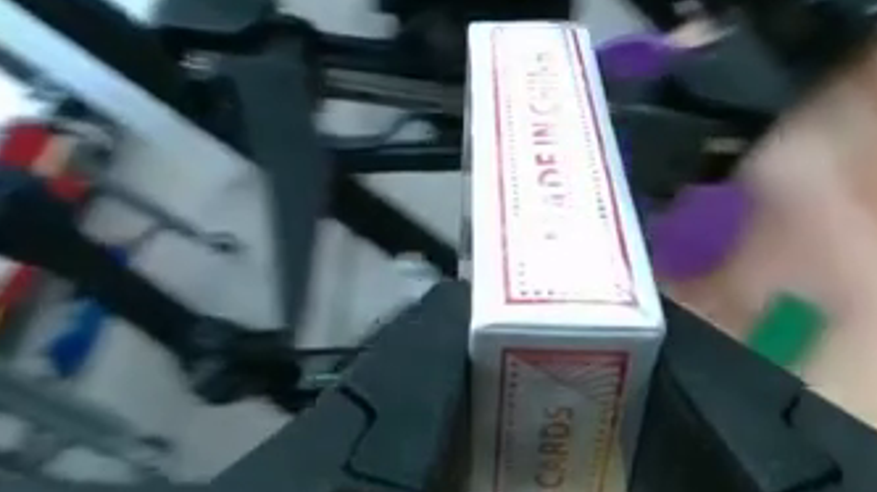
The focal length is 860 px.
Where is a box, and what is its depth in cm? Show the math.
Location: (564, 306)
Endpoints: (473, 329), (662, 332)
Size in pixels = sqrt((662 - 473)^2 + (332 - 329)^2) = 189 px
Actual size: about 1.8 cm
Distance = focal length * actual size / size in pixels = 860 * 1.8 / 189 = 8.2 cm
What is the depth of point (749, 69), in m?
0.247
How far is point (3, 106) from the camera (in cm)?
433.0
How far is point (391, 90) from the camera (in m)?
0.260
